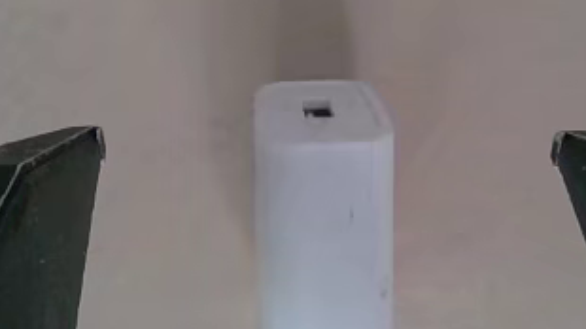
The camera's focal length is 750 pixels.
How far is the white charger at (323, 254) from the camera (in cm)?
12.9
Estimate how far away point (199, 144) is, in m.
0.146
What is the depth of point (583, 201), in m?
0.099
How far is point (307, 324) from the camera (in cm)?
12.3
